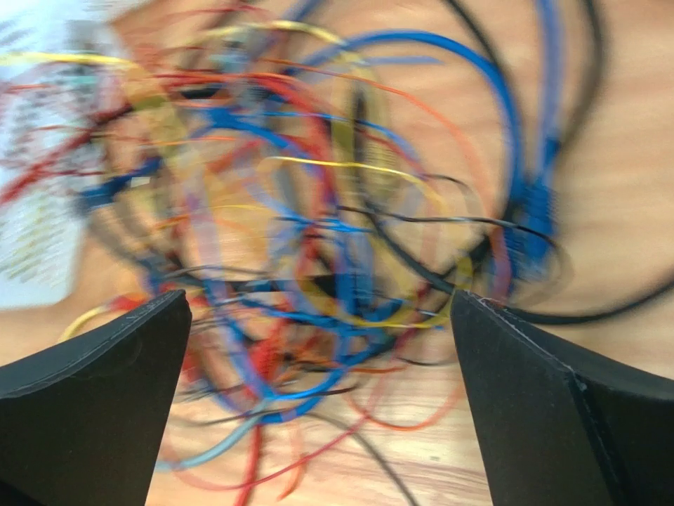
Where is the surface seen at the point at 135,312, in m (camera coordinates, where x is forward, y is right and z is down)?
(0.118, -0.054, 0.016)

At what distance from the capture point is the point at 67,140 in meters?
0.407

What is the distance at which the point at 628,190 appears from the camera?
0.218 metres

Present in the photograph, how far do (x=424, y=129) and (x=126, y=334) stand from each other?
0.741 feet

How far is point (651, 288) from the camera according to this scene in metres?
0.203

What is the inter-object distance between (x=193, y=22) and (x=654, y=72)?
39.0 cm

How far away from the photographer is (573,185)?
230 mm

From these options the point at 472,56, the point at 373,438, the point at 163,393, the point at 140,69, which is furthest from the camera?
the point at 140,69

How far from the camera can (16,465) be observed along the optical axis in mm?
65

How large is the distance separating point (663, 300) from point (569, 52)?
0.139m

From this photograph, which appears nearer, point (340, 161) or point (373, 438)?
point (373, 438)

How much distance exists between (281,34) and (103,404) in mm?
345

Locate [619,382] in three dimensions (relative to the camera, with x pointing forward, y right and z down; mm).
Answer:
(74, 46, 21)

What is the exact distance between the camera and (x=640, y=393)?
6.6 centimetres

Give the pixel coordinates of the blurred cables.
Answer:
[319,211]

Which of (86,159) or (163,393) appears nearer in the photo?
(163,393)

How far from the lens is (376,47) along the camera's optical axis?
315 millimetres

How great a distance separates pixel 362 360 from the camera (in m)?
0.254
